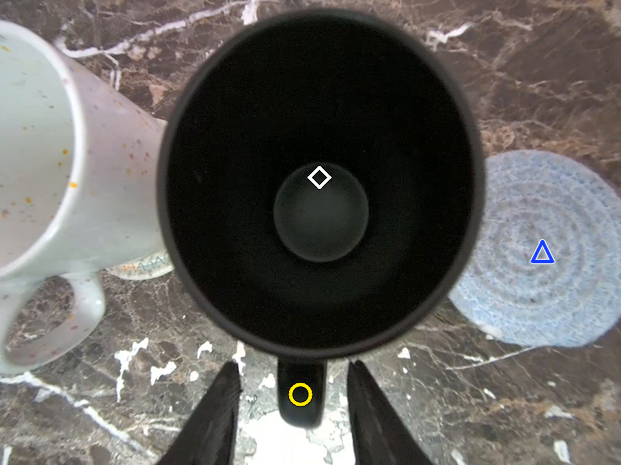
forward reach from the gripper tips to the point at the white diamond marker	9.7 centimeters
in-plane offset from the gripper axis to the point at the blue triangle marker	right by 14.5 centimeters and up by 0.2 centimeters
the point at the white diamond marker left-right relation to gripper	right
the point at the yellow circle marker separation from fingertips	0.9 centimeters
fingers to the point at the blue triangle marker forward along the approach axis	6.9 centimeters
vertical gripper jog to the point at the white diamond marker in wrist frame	up by 3.4 centimeters
